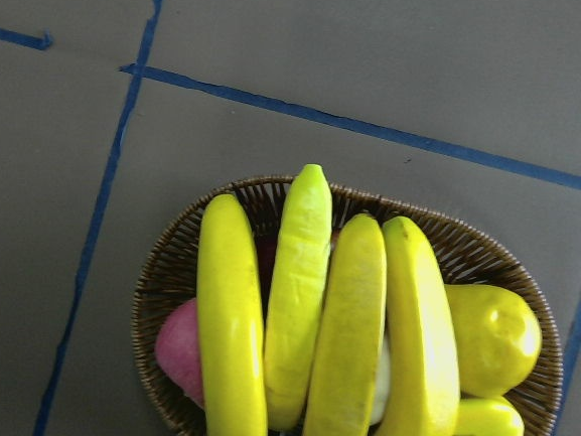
Q: Would you mind estimating how wide the yellow-green fruit located at 496,327 is (millimeters)? No need to be exact. Return JSON.
A: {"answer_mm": 56}
